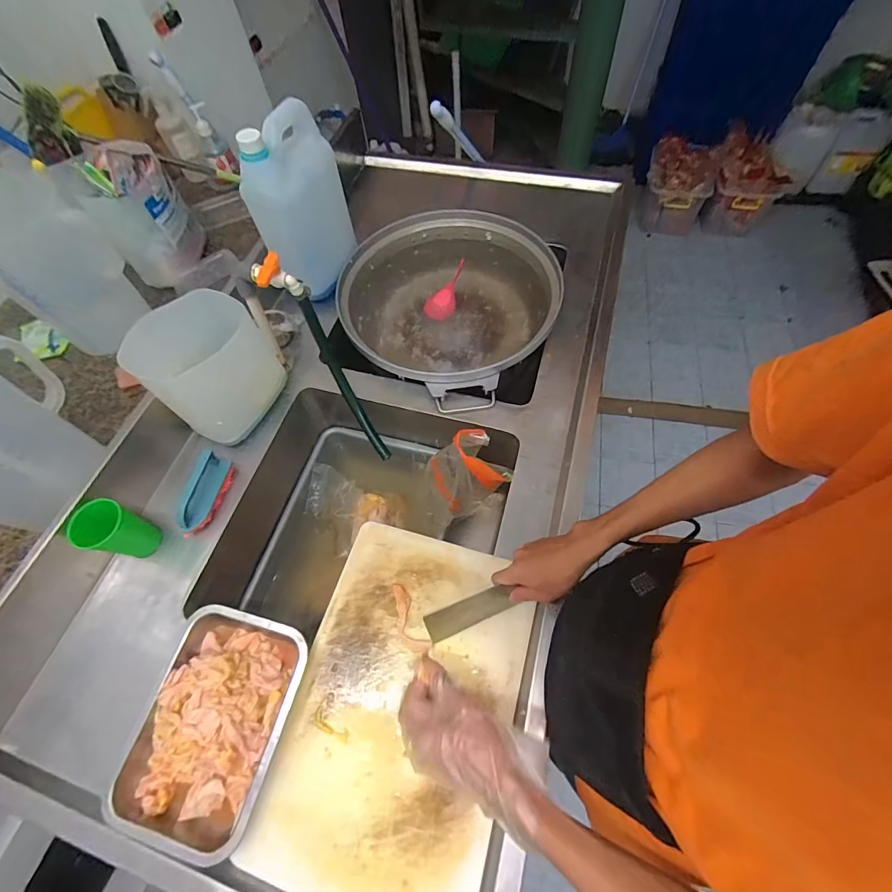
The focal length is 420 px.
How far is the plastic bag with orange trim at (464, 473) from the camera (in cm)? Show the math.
Edge pixels: (432, 484), (489, 436)
True size ≈ 13.7 cm
Apparent size = √((489 − 432)² + (484 − 436)²) = 75 px
Distance = focal length × true size ÷ apparent size = 420 × 13.7 ÷ 75 = 76.7 cm
